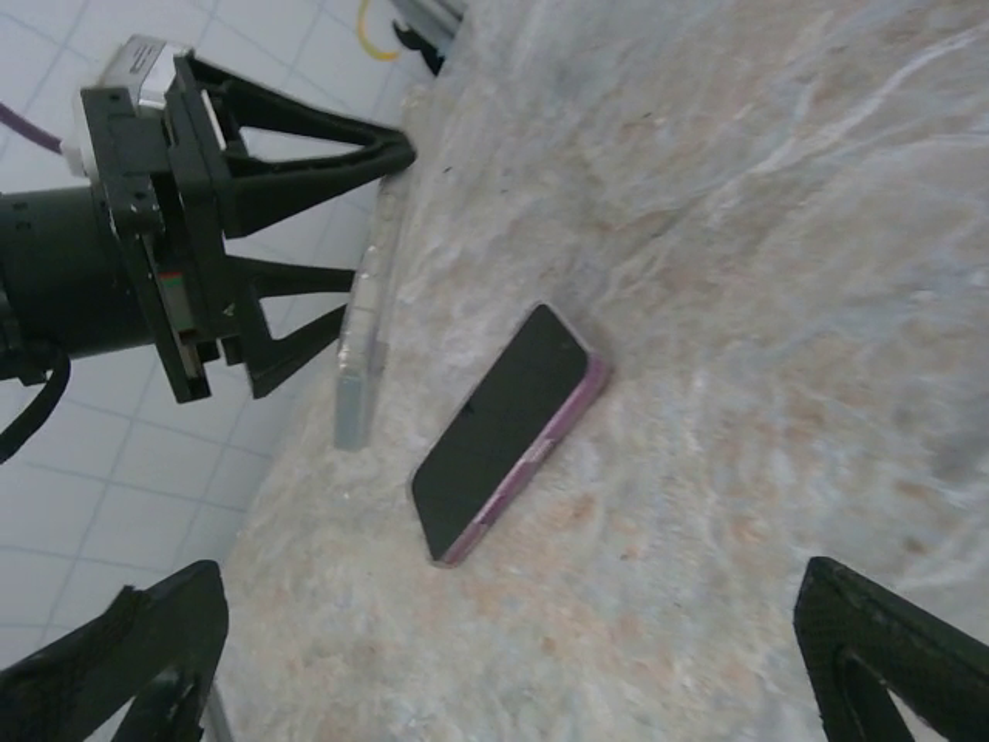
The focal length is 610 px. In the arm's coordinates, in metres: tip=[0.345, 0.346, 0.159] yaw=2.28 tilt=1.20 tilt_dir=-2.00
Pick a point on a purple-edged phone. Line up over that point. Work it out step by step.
Purple-edged phone: pixel (544, 379)
Going straight down, the gripper lands at: (877, 661)
Gap right in the image ≈ -0.114 m
Gap up in the image ≈ 0.141 m
Image right, in the arm's axes = (cos(yaw), sin(yaw)) = (cos(2.28), sin(2.28)) = (-0.651, 0.759)
Image up, in the arm's axes = (-sin(yaw), cos(yaw)) = (-0.759, -0.651)
Move = gap right × image right + gap up × image up = -0.114 × (-0.651, 0.759) + 0.141 × (-0.759, -0.651) = (-0.033, -0.178) m
Goal = tip + move = (0.345, 0.346) + (-0.033, -0.178) = (0.312, 0.168) m
Length of the move = √((-0.033)² + (-0.178)²) = 0.181 m
Lined up to begin with (within 0.02 m)? 0.181 ≥ 0.02, so no
